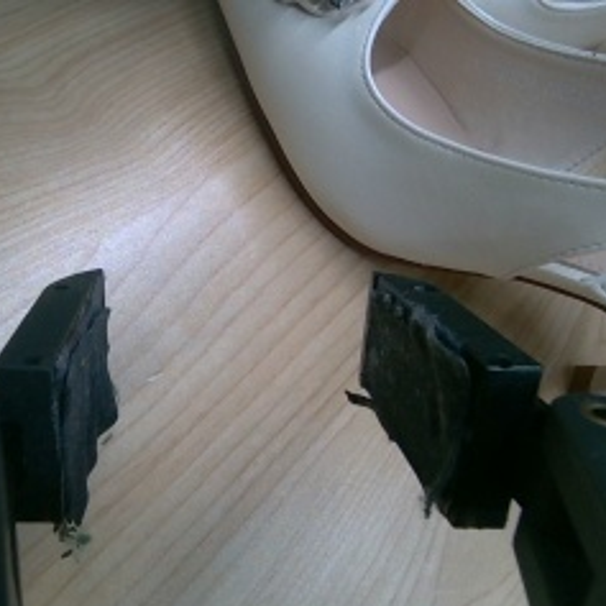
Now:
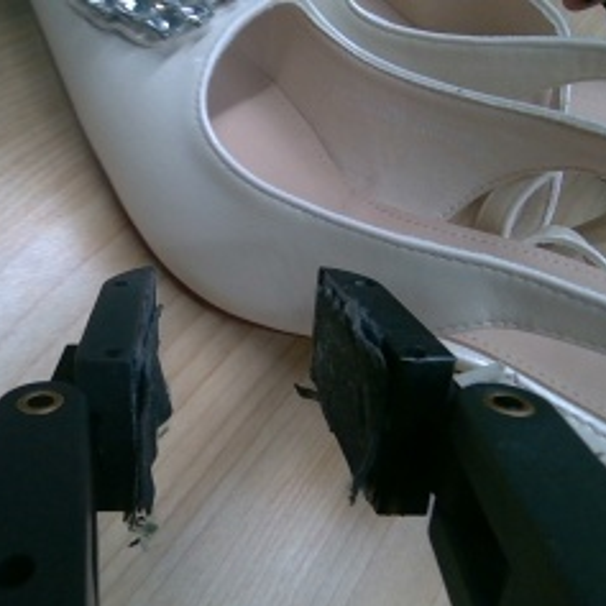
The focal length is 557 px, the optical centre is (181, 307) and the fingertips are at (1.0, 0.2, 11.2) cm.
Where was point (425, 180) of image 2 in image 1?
[550, 139]
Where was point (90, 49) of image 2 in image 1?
[268, 18]
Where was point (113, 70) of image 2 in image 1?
[288, 35]
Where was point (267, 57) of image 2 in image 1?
[403, 31]
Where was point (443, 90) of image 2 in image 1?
[577, 56]
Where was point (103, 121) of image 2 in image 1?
[274, 79]
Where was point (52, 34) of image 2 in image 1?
[229, 7]
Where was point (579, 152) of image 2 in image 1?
out of view
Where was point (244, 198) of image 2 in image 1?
[400, 141]
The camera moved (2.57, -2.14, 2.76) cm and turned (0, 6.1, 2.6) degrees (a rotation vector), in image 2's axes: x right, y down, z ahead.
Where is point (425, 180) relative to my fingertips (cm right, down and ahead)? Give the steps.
Match in image 1: (550, 139)
Lens distortion: small
Corrected for the turn = (550, 139) rotated by (0, -6.1, -2.6) degrees = (463, 135)
Shift in y = 135 - 180 = -45 px
Pixels from centre = 135 - 307 = -172 px
Depth = (focal length * move down - pixels from centre * move ahead) / shift = (557 * (-2.14) - (-172) * 2.76) / (-45) = (-1191.98 - (-474.72)) / (-45) = -717.26 / (-45) = 15.9 cm
Right of the camera = (x - centre x) * depth / focal length = (425 - 181) * 15.9 / 557 = 7.0 cm
Down from the camera = (y - centre y) * depth / focal length = (180 - 307) * 15.9 / 557 = -3.6 cm
From the fingertips = (right, down, depth) - fingertips = (7.0, -3.6, 15.9) - (1.0, 0.2, 11.2) = (6.0, -3.8, 4.7) cm
Between the fingers? no
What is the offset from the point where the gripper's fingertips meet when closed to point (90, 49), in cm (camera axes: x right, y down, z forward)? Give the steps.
Match in image 1: (268, 18)
Lens distortion: small
Corrected for the turn = (268, 18) rotated by (0, -6.1, -2.6) degrees = (195, 18)
Shift in x = 195 - 90 = 105 px
Pixels from centre = 195 - 181 = 14 px
Depth = (focal length * move right - pixels from centre * move ahead) / shift = (557 * 2.57 - 14 * 2.76) / 105 = (1431.49 - 38.64) / 105 = 1392.85 / 105 = 13.3 cm
Right of the camera = (x - centre x) * depth / focal length = (90 - 181) * 13.3 / 557 = -2.2 cm
Down from the camera = (y - centre y) * depth / focal length = (49 - 307) * 13.3 / 557 = -6.2 cm
From the fingertips = (right, down, depth) - fingertips = (-2.2, -6.2, 13.3) - (1.0, 0.2, 11.2) = (-3.2, -6.4, 2.1) cm
Between the fingers? no
